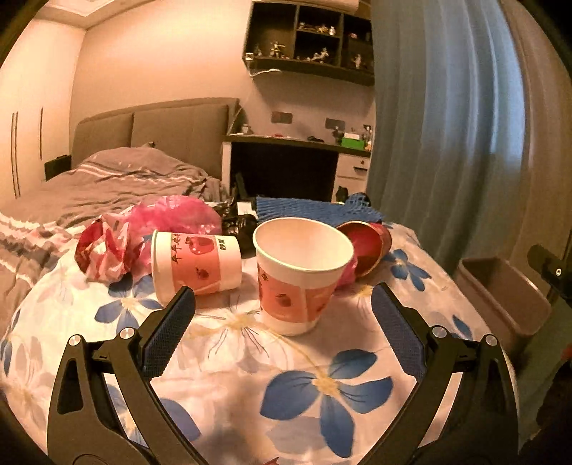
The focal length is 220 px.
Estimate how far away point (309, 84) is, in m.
1.54
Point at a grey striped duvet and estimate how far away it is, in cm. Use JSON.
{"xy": [118, 179], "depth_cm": 109.4}
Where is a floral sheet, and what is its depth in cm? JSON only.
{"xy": [322, 386], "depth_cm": 12.8}
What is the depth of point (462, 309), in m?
0.22
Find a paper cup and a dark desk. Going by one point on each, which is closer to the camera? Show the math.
Paper cup: at (300, 275), depth ≈ 12.8 cm
Dark desk: at (286, 172), depth ≈ 155.1 cm
Compare the depths: 12.8 < 155.1
Closer: paper cup
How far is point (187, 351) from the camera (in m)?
0.14
